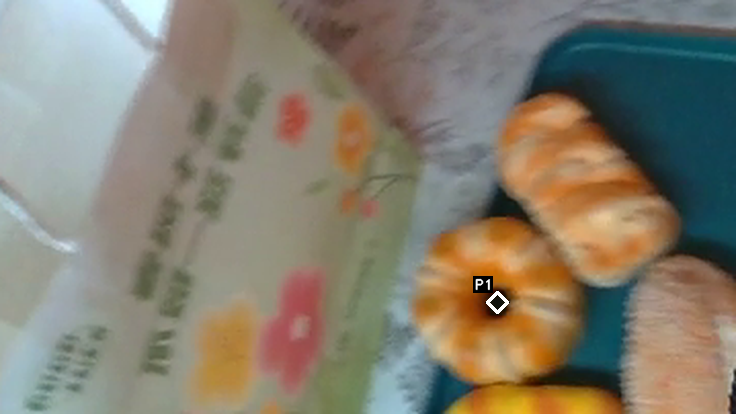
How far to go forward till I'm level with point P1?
about 0.266 meters

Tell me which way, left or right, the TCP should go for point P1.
right

